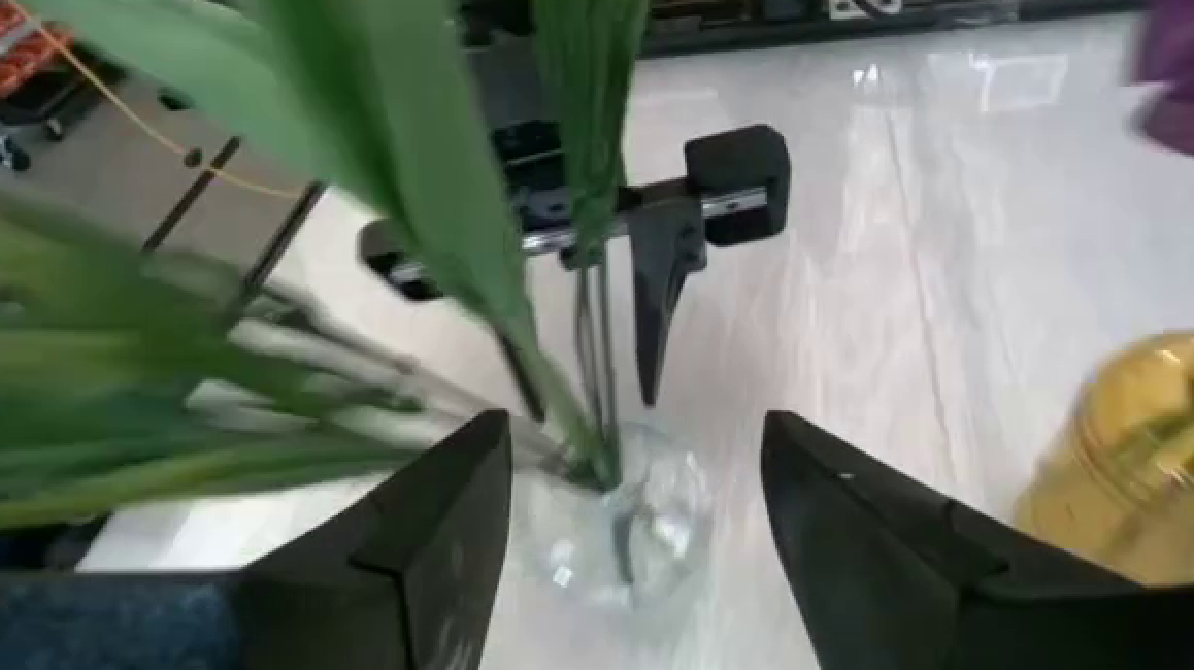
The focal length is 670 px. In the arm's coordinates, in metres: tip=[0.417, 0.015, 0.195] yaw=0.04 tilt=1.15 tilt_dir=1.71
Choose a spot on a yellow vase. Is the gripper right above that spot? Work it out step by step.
Yellow vase: at (1120, 504)
Spot straight below the gripper: below the image
Error right in the image ≈ 0.135 m
Error up in the image ≈ 0.043 m
Image right, in the arm's axes = (cos(yaw), sin(yaw)) = (cos(0.04), sin(0.04)) = (0.999, 0.040)
Image up, in the arm's axes = (-sin(yaw), cos(yaw)) = (-0.040, 0.999)
Move = error right × image right + error up × image up = 0.135 × (0.999, 0.040) + 0.043 × (-0.040, 0.999) = (0.133, 0.048) m
Goal = tip + move = (0.417, 0.015) + (0.133, 0.048) = (0.550, 0.063) m
Length of the move = √(0.133² + 0.048²) = 0.141 m
Lined up (within 0.02 m)? 0.141 ≥ 0.02, so no
